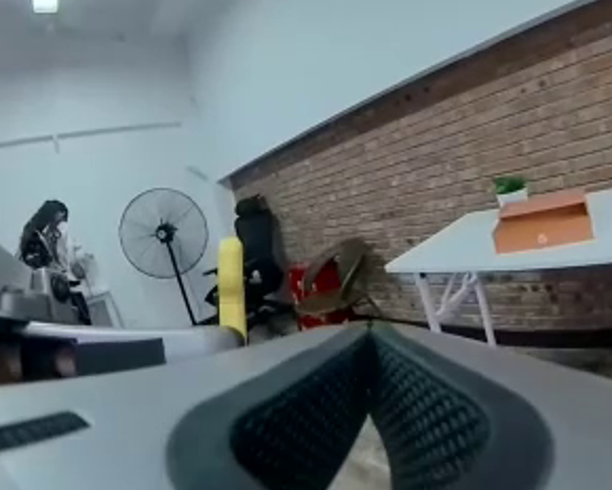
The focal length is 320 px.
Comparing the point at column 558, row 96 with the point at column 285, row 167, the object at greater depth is the point at column 285, row 167.
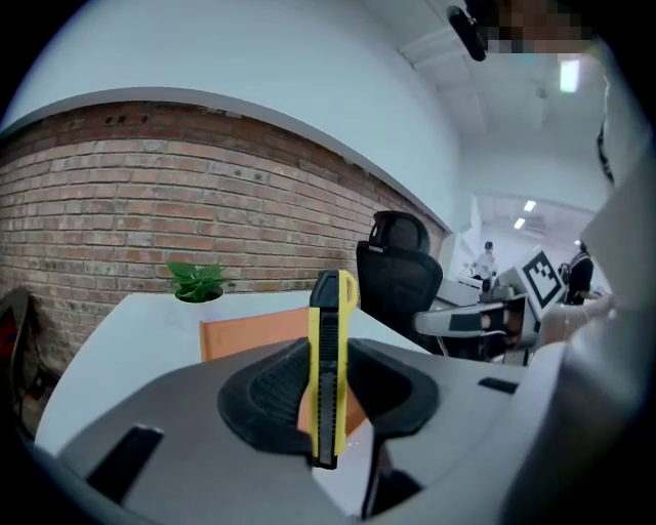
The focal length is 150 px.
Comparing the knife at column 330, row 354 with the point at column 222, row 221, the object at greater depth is the point at column 222, row 221.
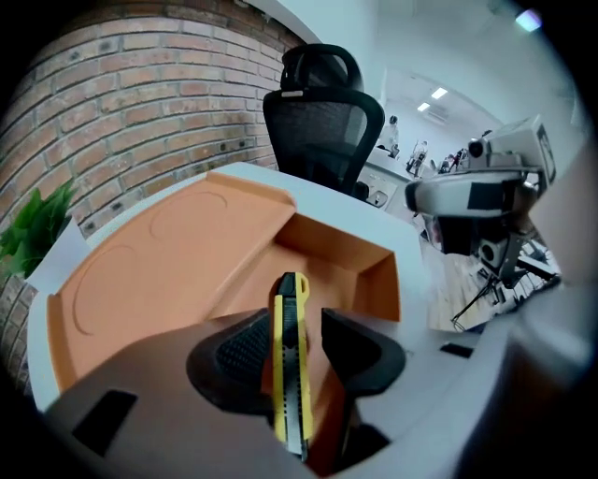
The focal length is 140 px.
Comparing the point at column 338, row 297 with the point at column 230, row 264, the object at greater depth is the point at column 338, row 297.
